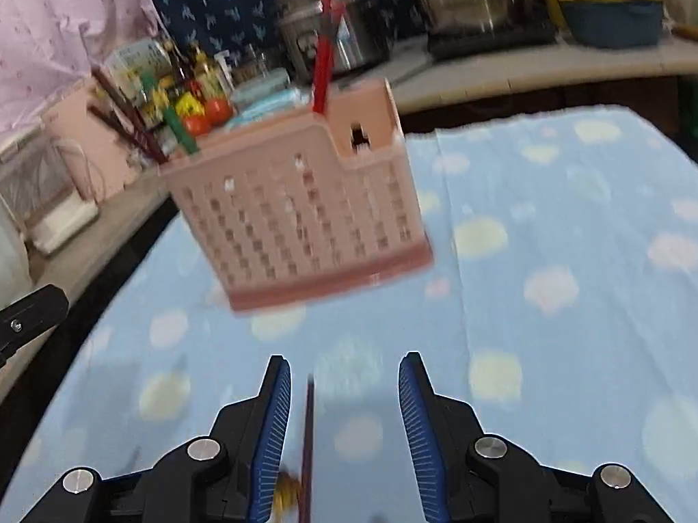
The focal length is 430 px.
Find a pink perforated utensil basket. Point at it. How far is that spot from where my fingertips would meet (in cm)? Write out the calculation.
Where the fingertips would meet: pixel (345, 381), depth ≈ 12.9 cm
Pink perforated utensil basket: pixel (295, 213), depth ≈ 31.2 cm
Forward = object depth − fingertip depth = 31.2 − 12.9 = 18.3 cm
Right of the fingertips ≈ -3.5 cm
Down from the fingertips ≈ -7.4 cm
Total distance = √(forward² + right² + down²) = √(18.3² + (-3.5)² + (-7.4)²) = 20.0 cm
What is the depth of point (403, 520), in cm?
18.8
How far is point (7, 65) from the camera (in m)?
0.655
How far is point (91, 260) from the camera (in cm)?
51.3
